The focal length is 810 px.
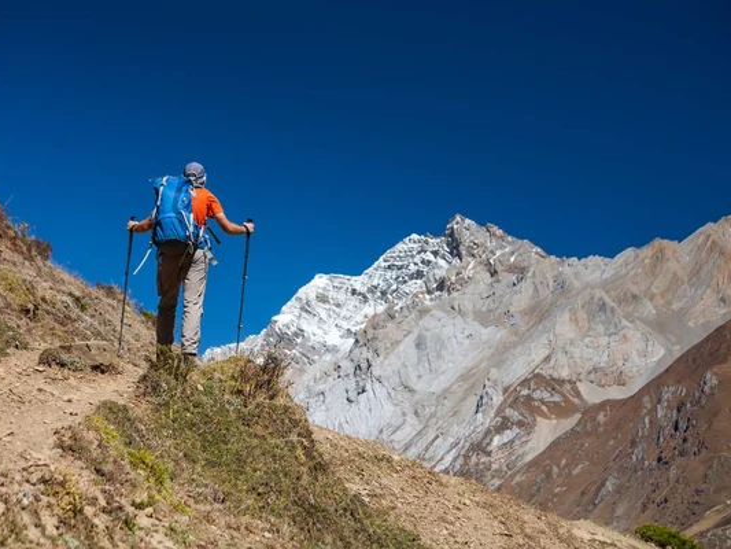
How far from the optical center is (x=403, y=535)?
31.8 feet

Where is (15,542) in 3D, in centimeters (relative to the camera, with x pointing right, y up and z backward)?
(-224, -172, -513)

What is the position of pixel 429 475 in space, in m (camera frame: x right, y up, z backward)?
(1.09, -3.39, -13.60)

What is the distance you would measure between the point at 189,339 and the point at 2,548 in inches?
200

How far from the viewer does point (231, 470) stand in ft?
26.4

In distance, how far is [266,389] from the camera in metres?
9.87

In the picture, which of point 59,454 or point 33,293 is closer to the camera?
point 59,454

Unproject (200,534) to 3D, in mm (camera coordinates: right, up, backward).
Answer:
(-1374, -2169, -6707)

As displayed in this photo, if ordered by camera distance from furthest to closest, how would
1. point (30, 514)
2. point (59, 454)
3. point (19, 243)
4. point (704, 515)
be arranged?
point (704, 515)
point (19, 243)
point (59, 454)
point (30, 514)

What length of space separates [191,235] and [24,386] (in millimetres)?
2584

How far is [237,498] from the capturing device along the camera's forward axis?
7686 millimetres

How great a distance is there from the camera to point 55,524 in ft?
18.3

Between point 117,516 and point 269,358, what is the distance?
402cm

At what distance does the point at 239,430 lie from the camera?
8.78 meters

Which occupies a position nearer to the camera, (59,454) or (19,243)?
(59,454)

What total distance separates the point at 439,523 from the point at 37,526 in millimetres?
6787

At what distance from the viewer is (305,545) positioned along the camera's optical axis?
756 cm

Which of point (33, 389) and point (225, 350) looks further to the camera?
point (225, 350)

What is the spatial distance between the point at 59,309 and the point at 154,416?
6163mm

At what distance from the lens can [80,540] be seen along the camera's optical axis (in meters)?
5.57

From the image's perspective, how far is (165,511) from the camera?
6703 mm

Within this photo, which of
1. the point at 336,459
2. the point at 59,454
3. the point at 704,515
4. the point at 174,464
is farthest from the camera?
the point at 704,515

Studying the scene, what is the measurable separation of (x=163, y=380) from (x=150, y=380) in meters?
0.15
